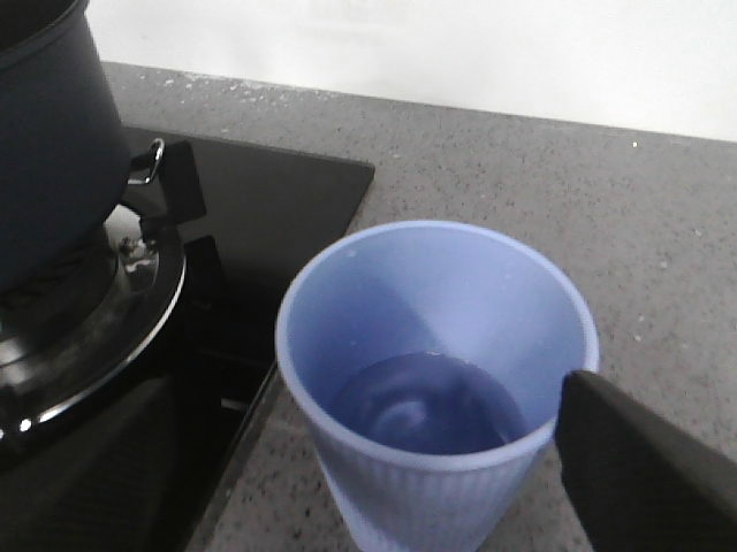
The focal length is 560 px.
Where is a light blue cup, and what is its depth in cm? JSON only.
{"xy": [456, 290], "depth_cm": 18.4}
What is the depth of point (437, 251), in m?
0.180
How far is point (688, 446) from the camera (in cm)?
8.5
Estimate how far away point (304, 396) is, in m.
0.133
